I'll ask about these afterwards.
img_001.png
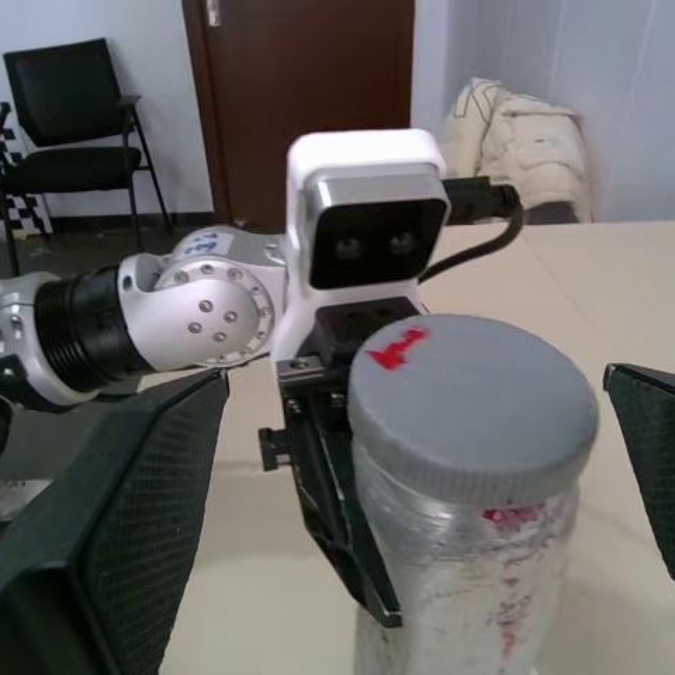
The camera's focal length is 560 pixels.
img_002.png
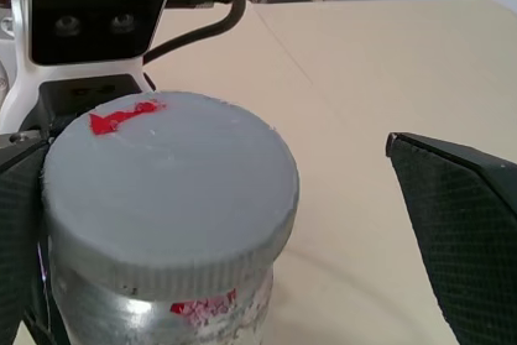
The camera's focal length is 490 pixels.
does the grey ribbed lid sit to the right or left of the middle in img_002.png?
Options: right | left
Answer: left
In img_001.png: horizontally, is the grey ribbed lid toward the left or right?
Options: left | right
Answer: right
